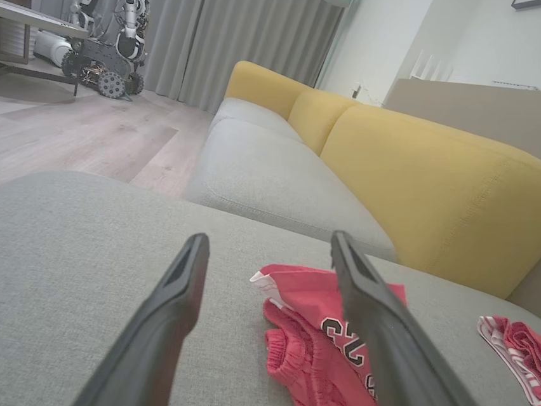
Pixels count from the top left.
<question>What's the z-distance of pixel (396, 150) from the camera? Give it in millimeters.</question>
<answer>It's roughly 1076 mm from the lens.</answer>
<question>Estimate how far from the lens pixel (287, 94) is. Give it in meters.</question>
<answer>That's 2.853 m.</answer>
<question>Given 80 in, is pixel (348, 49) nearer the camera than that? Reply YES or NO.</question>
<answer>NO.</answer>
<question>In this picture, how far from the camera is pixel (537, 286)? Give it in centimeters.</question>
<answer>Roughly 79.7 cm from the viewpoint.</answer>
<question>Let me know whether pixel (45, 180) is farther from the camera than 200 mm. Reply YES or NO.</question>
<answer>YES.</answer>
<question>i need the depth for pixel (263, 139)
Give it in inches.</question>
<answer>Depth: 51.9 in.</answer>
